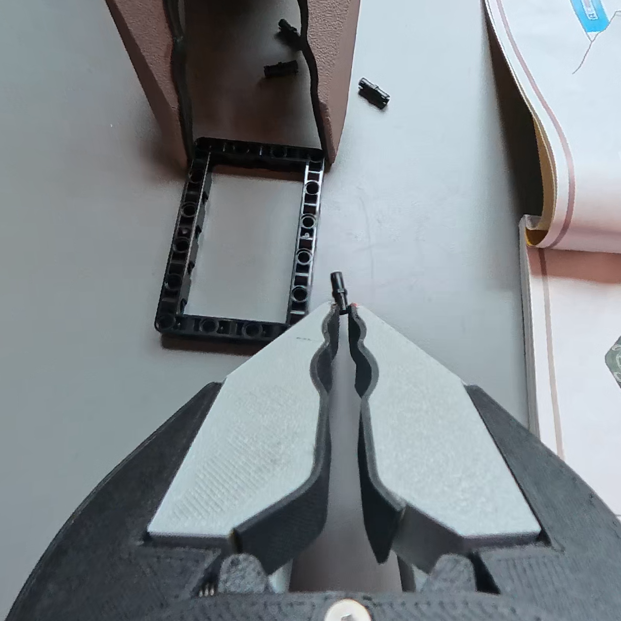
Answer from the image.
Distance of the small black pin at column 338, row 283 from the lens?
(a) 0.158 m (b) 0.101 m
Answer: (a)
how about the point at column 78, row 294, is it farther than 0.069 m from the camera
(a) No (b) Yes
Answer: (b)
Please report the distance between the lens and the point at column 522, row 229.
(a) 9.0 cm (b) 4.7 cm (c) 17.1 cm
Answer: (c)
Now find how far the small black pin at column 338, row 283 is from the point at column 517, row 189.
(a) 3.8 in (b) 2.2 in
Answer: (a)
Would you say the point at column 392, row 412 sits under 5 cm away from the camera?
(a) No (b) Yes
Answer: (a)
